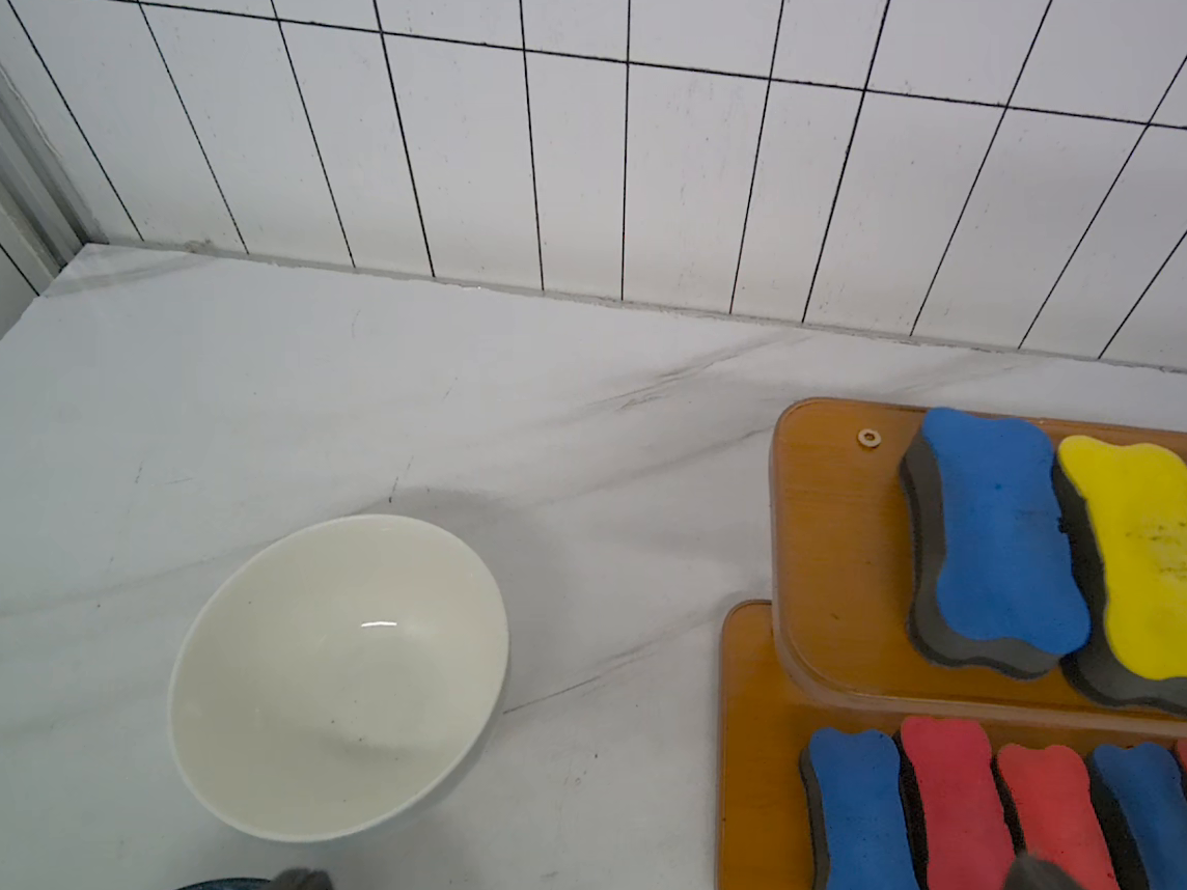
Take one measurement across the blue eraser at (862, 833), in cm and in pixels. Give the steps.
Actual size ≈ 3.5 cm
Edges: (813, 838), (906, 830)
Apparent size = √((906 − 813)² + (838 − 830)²) = 93 px
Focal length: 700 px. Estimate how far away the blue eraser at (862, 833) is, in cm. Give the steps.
Depth = focal length × actual size / apparent size = 700 × 3.5 / 93 = 26.3 cm
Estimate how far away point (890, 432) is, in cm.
22.3
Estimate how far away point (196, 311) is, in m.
0.436
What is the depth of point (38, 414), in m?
0.385
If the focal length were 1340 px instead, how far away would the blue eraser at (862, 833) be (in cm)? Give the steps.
Depth = focal length × actual size / apparent size = 1340 × 3.5 / 93 = 50.4 cm
